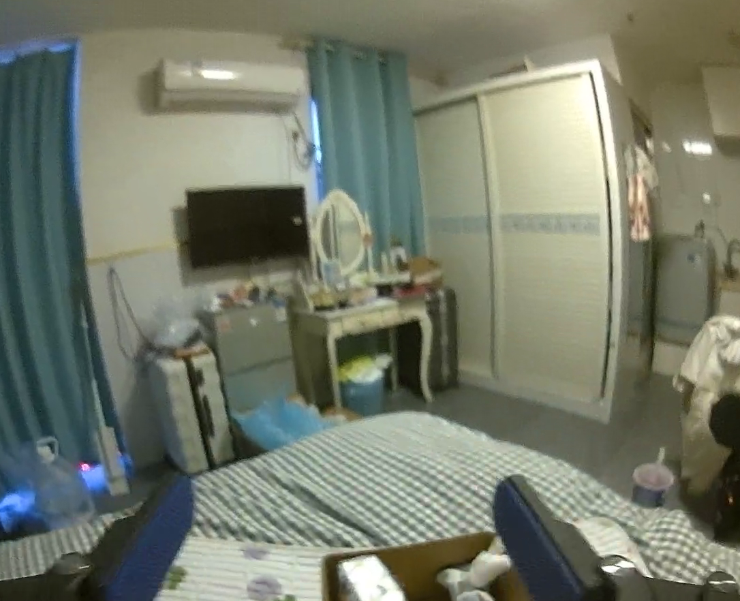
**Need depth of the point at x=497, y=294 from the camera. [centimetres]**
About 266cm from the camera.

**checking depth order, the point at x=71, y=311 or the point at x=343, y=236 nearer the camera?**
The closer one is the point at x=71, y=311.

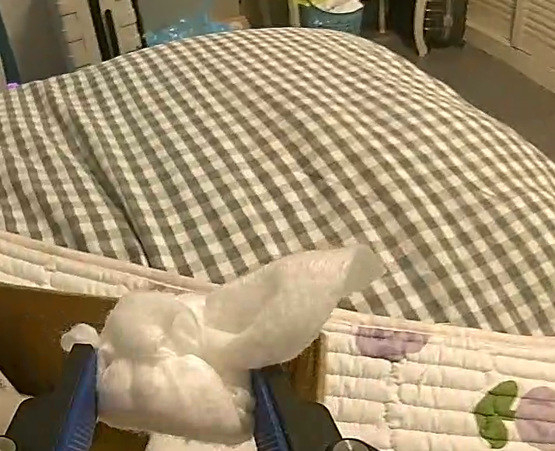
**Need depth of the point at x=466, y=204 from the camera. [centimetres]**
About 36cm from the camera.

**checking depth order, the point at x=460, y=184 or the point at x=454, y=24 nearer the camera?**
The closer one is the point at x=460, y=184.

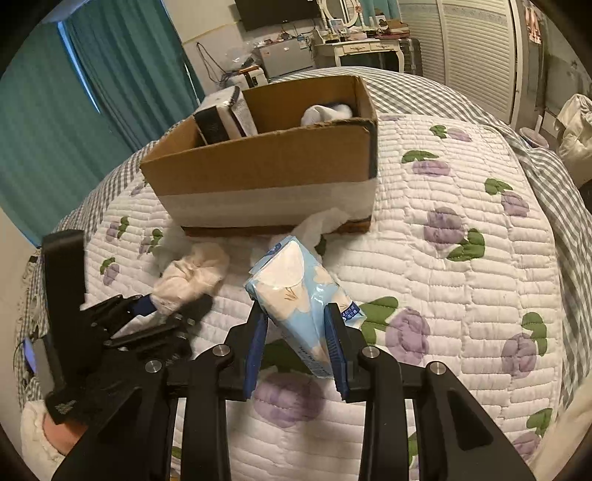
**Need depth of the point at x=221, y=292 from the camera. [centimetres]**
About 20cm from the camera.

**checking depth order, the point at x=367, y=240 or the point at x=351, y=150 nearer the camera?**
The closer one is the point at x=351, y=150.

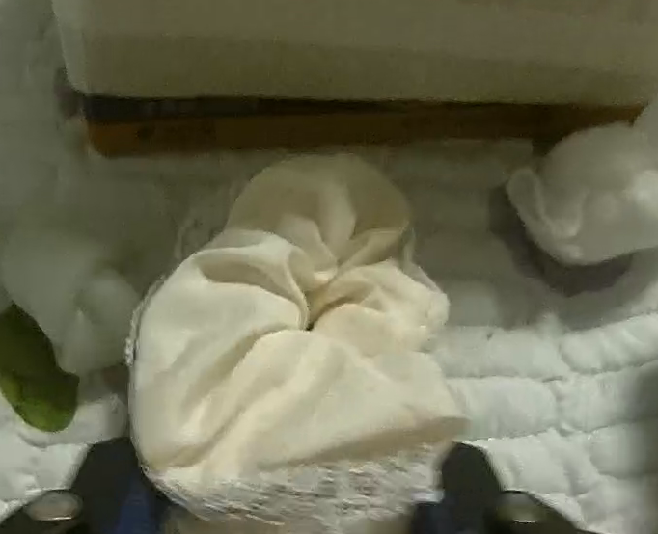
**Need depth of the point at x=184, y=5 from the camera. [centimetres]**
About 11cm from the camera.

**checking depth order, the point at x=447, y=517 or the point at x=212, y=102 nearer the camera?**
The closer one is the point at x=447, y=517.

